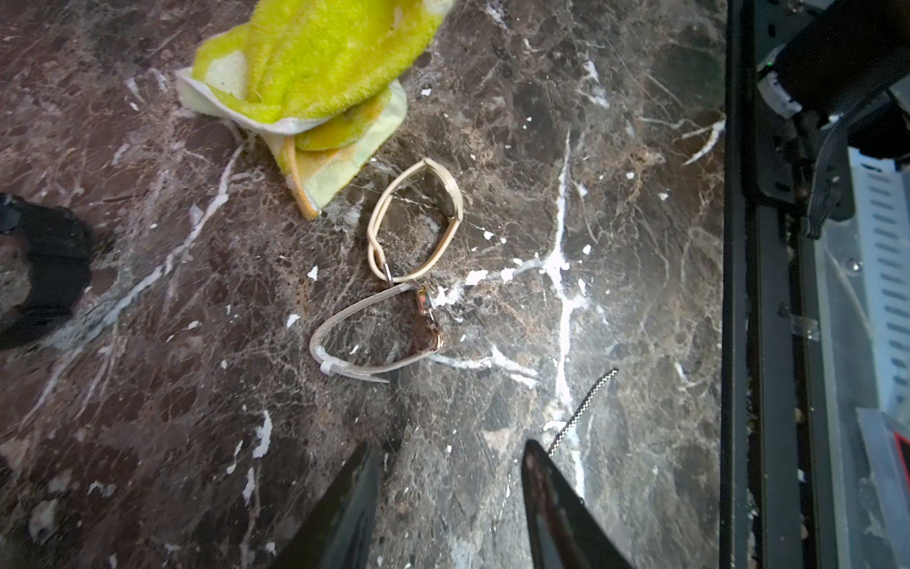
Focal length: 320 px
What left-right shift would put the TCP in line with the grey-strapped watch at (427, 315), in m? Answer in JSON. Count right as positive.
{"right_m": -0.012}
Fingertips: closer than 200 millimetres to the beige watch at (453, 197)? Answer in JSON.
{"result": true}
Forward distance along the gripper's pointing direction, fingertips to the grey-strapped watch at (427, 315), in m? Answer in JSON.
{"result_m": 0.097}
